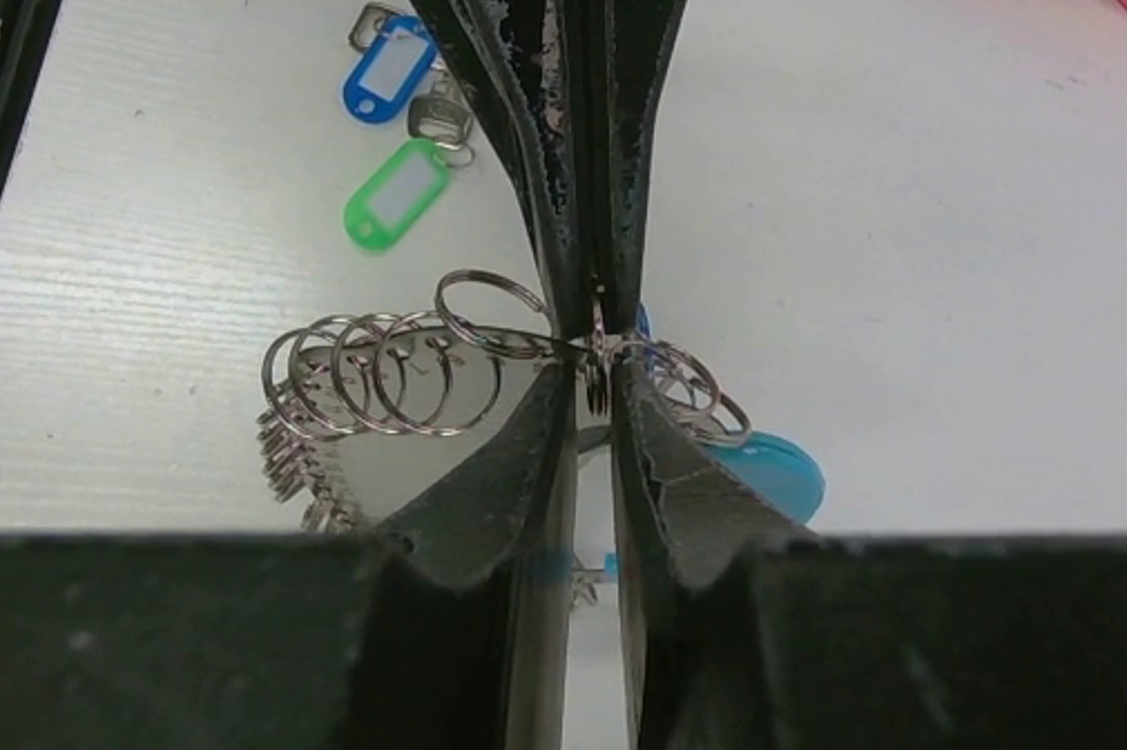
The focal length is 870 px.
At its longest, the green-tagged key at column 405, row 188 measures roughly 46 mm.
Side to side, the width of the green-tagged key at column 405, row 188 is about 21 mm.
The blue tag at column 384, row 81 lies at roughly 328 mm from the camera.
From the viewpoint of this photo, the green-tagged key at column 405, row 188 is 316 mm away.
